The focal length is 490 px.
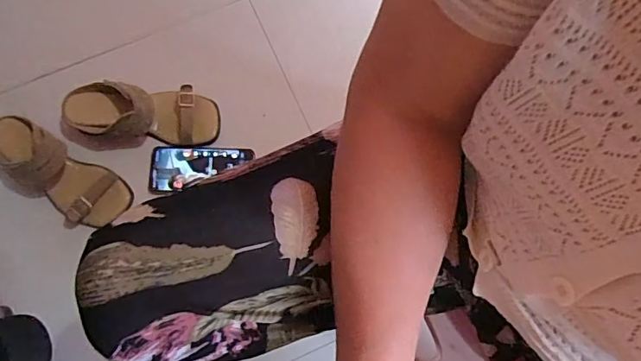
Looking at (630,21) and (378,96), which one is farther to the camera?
(378,96)

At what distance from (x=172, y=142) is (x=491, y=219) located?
2.125 feet

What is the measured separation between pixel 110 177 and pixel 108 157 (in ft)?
0.120

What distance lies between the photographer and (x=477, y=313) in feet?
1.274

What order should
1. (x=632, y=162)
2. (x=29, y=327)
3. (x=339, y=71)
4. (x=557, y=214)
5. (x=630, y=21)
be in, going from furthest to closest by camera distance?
(x=339, y=71) > (x=29, y=327) > (x=557, y=214) > (x=632, y=162) > (x=630, y=21)

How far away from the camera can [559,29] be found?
168 millimetres

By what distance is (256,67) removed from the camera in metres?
0.872

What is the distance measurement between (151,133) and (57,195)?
17.6 cm

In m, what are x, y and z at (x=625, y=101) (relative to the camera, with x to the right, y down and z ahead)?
(0.108, -0.028, 0.174)

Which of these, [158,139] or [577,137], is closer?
[577,137]

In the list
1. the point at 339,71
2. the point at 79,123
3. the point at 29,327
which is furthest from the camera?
the point at 339,71

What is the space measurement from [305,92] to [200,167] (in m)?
0.221

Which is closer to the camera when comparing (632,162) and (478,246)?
(632,162)

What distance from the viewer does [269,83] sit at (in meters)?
0.862

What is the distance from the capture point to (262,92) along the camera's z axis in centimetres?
85.7

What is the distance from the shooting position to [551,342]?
0.309 m

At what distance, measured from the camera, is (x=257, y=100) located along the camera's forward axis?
85.1 cm

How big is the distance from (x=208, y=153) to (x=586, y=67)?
695 mm

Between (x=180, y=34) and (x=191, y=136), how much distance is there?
207 millimetres

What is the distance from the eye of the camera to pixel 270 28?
35.09 inches

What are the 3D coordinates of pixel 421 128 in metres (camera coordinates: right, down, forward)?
(0.059, -0.030, 0.287)

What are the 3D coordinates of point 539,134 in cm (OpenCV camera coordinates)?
(9.3, -2.0, 21.0)

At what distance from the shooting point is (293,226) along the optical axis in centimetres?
32.9
